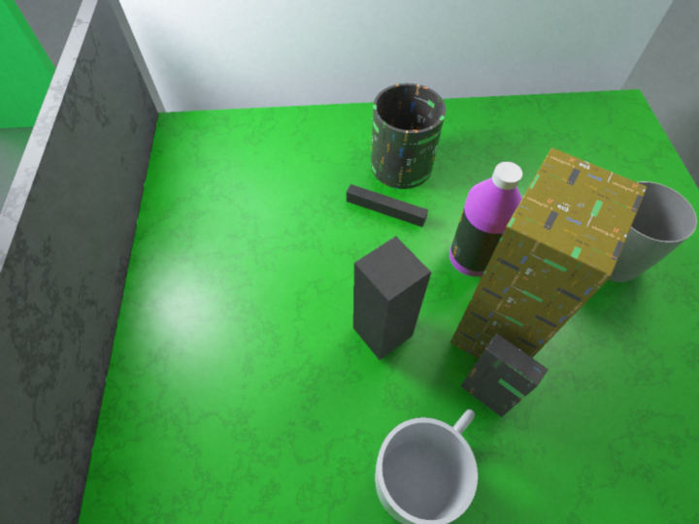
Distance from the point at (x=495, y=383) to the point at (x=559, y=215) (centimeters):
20.8
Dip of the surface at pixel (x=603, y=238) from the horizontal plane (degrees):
0
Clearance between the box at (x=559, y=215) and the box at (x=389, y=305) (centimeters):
4.9
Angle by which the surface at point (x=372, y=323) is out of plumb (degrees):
0
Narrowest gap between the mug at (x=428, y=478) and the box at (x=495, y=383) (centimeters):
3.6
